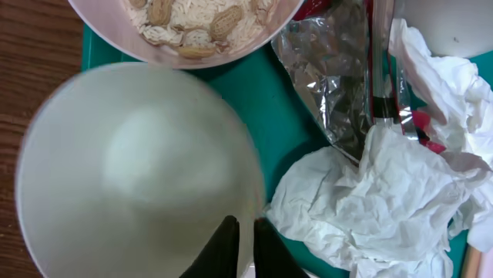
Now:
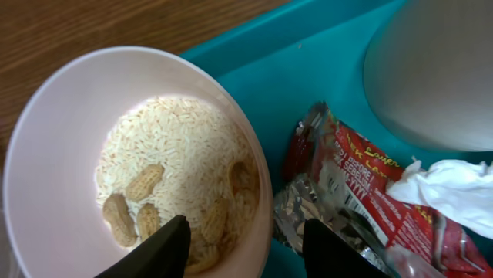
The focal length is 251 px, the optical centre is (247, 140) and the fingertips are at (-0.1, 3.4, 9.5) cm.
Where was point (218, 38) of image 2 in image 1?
out of view
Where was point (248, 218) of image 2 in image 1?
[252, 35]
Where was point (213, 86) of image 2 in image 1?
out of view
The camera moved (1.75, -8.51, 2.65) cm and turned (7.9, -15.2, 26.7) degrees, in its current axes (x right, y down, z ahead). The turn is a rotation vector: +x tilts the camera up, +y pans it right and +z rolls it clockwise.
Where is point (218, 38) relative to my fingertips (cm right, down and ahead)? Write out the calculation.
Same point in image 1: out of view, so can't triangulate
Estimated depth ≈ 12.1 cm
Right of the camera = (x − centre x) × depth / focal length = (218 − 247) × 12.1 / 251 = -1.4 cm
Down from the camera = (y − centre y) × depth / focal length = (38 − 140) × 12.1 / 251 = -4.9 cm
Offset = (right, down, depth) − fingertips = (-1.4, -4.9, 12.1) − (-0.1, 3.4, 9.5) = (-1.3, -8.3, 2.6) cm
Between the fingers? no
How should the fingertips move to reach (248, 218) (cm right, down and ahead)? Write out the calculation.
Same point in image 1: (252, 35)
Lens distortion: small
Without the rotation = (252, 35) rotated by (-7.9, 15.2, -26.7) degrees = (277, 65)
Shift in y = 65 − 218 = -153 px
Pixels from centre = 65 − 140 = -75 px
Depth = (focal length × move down − pixels from centre × move ahead) / shift = (251 × (-8.51) − (-75) × 2.65) / (-153) = (-2136.01 − (-198.75)) / (-153) = -1937.26 / (-153) = 12.7 cm
Right of the camera = (x − centre x) × depth / focal length = (248 − 247) × 12.7 / 251 = 0.1 cm
Down from the camera = (y − centre y) × depth / focal length = (218 − 140) × 12.7 / 251 = 3.9 cm
Offset = (right, down, depth) − fingertips = (0.1, 3.9, 12.7) − (-0.1, 3.4, 9.5) = (0.2, 0.5, 3.2) cm
Between the fingers? no
